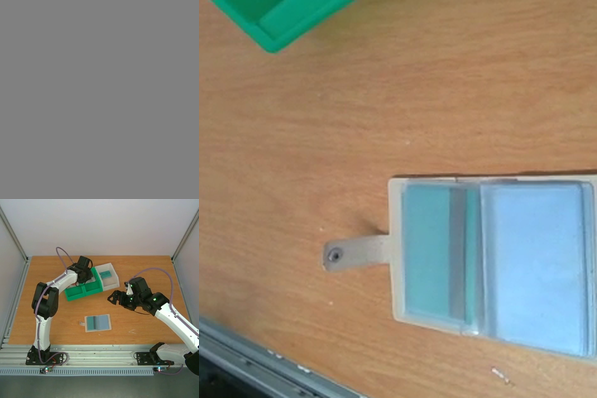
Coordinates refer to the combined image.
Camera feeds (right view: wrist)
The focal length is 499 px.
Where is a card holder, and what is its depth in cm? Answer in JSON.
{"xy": [396, 252], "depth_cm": 35.7}
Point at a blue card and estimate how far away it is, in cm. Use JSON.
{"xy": [535, 264], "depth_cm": 28.6}
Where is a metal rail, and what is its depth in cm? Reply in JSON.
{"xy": [275, 378], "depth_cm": 47.0}
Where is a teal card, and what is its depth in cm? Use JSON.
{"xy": [437, 252], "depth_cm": 33.2}
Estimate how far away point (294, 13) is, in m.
0.366
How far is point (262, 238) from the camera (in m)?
0.468
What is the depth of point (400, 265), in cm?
35.5
